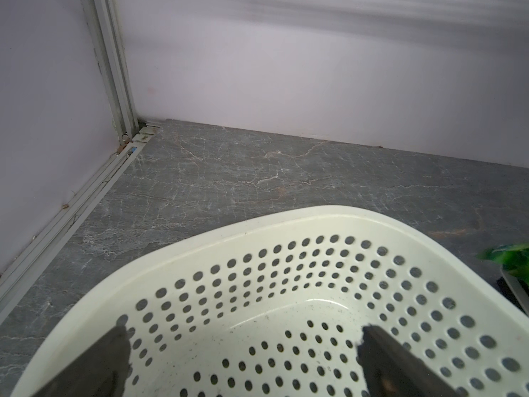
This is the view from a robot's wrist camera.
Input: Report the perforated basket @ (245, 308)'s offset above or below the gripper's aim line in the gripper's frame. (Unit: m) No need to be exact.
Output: down 0.07
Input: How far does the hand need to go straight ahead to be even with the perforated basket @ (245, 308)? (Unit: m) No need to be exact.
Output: 0.07
